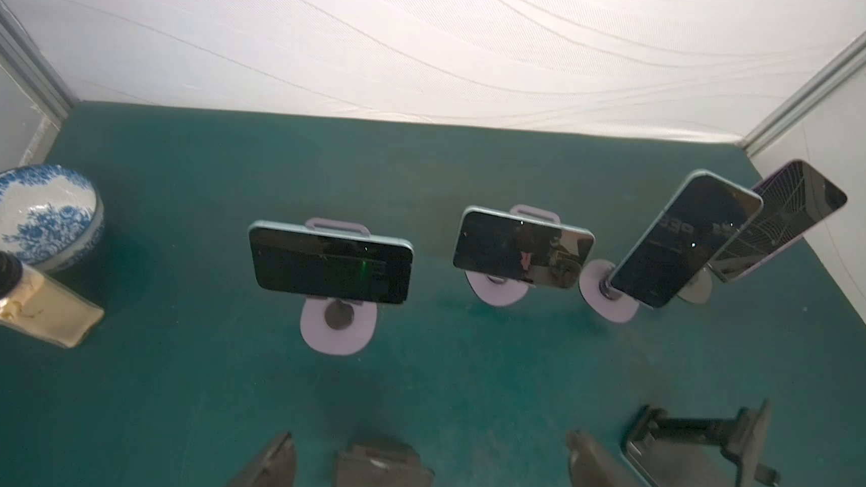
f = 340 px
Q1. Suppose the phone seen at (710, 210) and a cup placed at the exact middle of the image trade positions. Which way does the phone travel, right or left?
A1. left

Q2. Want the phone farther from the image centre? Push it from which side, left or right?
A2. left

